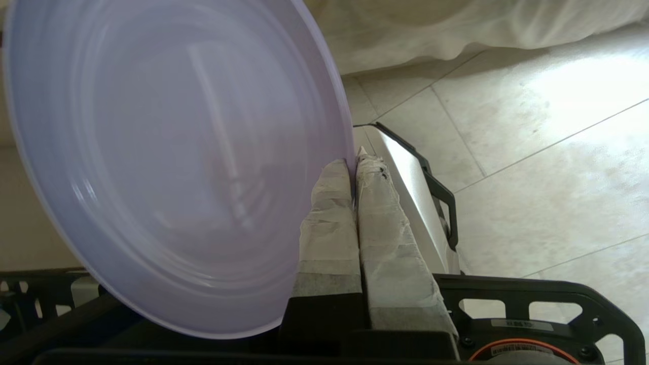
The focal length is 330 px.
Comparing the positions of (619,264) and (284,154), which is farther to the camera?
(619,264)

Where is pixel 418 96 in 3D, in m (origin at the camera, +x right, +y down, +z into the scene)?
(0.283, -0.272, 1.010)

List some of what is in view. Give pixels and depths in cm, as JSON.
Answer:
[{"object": "plate", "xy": [168, 162], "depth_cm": 19.8}]

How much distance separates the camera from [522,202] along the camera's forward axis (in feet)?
3.179

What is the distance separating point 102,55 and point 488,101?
0.987 meters

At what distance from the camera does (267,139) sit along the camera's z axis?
174mm

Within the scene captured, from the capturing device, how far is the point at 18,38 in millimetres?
155

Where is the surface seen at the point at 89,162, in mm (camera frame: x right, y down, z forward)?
(-143, -13, 194)

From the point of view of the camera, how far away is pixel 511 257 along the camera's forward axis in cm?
101.1

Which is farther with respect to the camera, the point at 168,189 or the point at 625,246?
the point at 625,246

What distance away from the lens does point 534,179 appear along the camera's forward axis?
94.5 cm

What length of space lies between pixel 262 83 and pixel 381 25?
0.479 metres

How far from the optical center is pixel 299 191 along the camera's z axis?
170 mm

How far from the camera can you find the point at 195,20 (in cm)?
15.8

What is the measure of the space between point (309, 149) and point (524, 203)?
3.298ft

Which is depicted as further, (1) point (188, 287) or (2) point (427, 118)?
(2) point (427, 118)

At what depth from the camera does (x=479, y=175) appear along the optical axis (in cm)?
99.4

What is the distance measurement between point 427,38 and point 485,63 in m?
0.478
